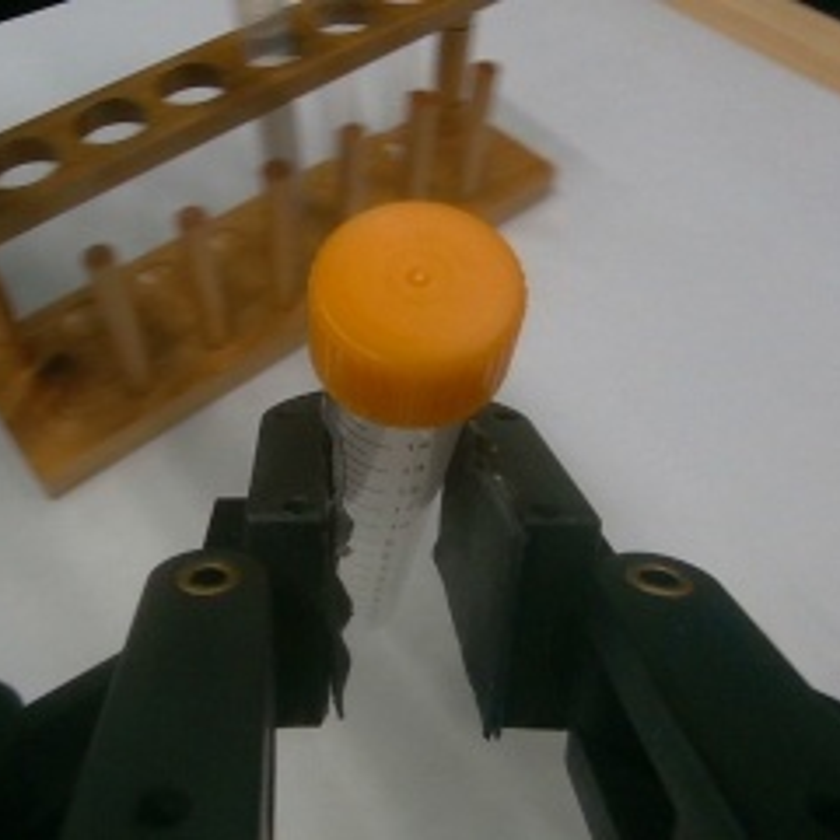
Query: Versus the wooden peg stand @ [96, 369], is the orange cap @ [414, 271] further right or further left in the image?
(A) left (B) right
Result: (B)
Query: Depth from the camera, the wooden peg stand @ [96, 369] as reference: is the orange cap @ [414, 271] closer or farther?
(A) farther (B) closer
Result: (B)
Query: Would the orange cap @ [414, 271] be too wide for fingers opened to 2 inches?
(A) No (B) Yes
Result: (A)
